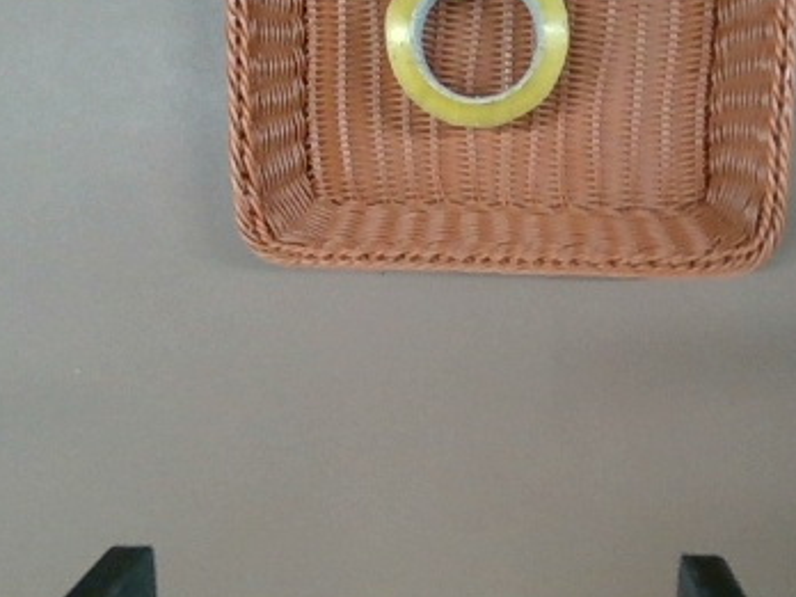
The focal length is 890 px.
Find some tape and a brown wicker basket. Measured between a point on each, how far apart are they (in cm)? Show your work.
Tape: pixel (476, 33), depth ≈ 59.4 cm
Brown wicker basket: pixel (753, 74), depth ≈ 55.4 cm
Difference in the image plane ≈ 17.7 cm
Depth difference = 59.4 - 55.4 = 4.0 cm
Total distance = √(difference in the image plane² + depth difference²) = √(17.7² + 4.0²) = 18.1 cm
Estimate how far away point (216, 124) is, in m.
0.61
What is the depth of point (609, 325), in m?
0.63
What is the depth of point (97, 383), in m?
0.64
